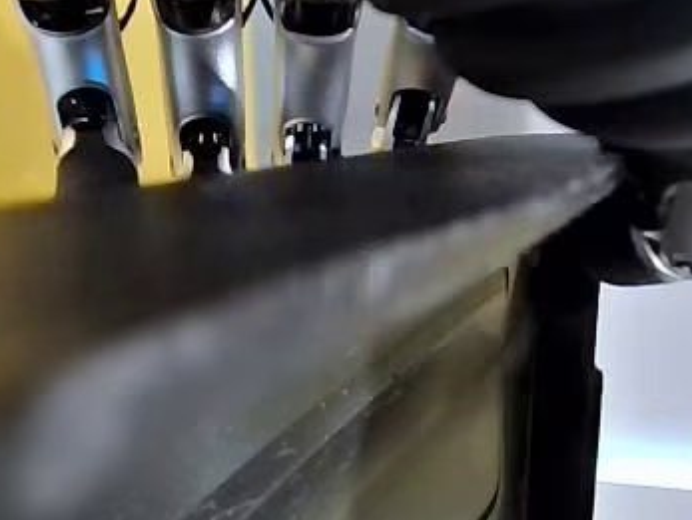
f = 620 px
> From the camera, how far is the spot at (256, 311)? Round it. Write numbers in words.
Seven centimetres
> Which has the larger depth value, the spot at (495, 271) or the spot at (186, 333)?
The spot at (495, 271)
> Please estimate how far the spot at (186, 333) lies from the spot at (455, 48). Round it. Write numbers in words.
Five centimetres
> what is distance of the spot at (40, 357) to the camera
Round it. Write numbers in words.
Five centimetres
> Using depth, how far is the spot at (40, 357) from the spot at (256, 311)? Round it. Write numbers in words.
Two centimetres
